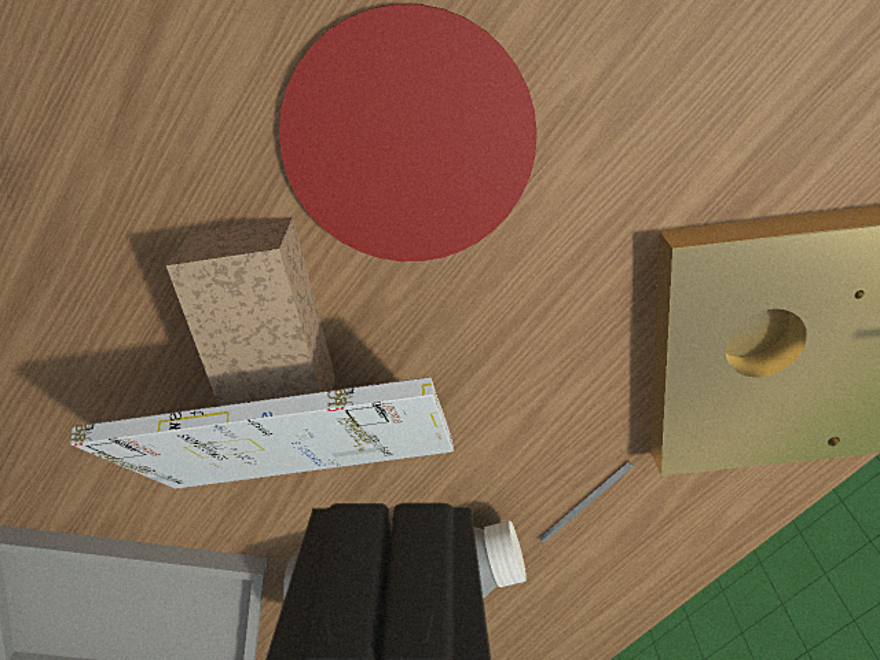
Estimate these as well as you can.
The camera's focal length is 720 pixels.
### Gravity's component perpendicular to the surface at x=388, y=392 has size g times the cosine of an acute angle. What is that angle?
About 53°.

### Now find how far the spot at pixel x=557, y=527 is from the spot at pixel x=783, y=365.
About 0.142 m.

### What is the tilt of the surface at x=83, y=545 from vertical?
About 0°.

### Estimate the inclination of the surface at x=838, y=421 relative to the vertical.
About 90°.

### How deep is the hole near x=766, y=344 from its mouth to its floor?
About 0.017 m.

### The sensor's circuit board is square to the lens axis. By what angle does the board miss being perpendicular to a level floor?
About 60°.

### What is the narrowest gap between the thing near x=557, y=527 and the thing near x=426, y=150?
About 0.146 m.

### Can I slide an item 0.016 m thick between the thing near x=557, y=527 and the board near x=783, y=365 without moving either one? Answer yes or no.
No.

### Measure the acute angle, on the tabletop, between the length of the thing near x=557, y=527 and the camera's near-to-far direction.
About 41°.

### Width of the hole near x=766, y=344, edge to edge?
About 0.035 m.

